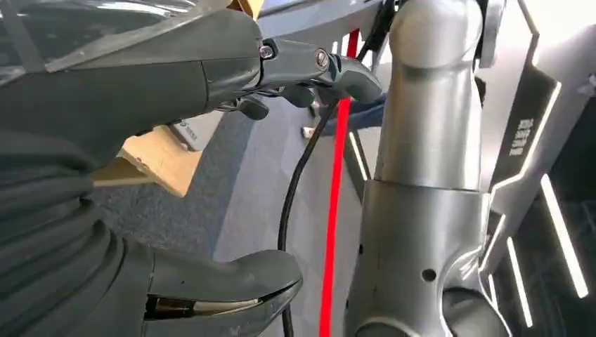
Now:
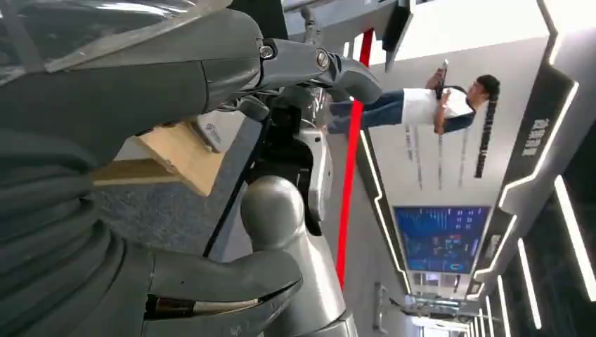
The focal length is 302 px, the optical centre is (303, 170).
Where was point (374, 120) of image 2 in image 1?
[362, 122]
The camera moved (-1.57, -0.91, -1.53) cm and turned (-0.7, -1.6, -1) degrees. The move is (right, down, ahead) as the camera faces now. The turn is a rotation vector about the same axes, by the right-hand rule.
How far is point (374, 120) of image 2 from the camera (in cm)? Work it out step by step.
Match in image 1: (362, 122)
Lens distortion: small
With the camera's turn undone = (362, 122) rotated by (0.7, 1.6, 1) degrees = (372, 119)
Disparity in x = 372 - 374 = -2 px, too small to triangulate
Estimated depth ≈ 215.0 cm
